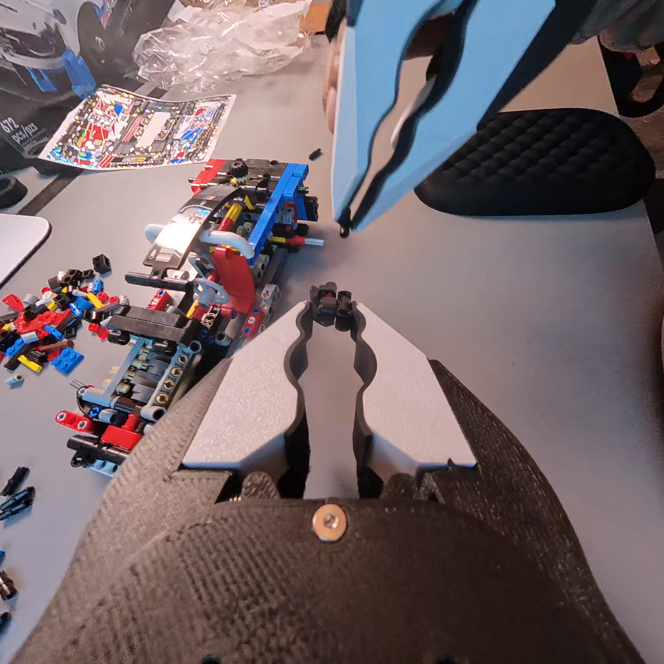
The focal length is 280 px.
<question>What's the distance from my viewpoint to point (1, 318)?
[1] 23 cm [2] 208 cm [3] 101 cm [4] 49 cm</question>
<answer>1</answer>
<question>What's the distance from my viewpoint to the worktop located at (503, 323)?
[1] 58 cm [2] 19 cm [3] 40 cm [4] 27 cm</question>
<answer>2</answer>
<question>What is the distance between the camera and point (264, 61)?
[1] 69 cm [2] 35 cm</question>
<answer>2</answer>
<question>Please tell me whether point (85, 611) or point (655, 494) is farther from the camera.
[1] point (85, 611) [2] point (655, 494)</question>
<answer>2</answer>
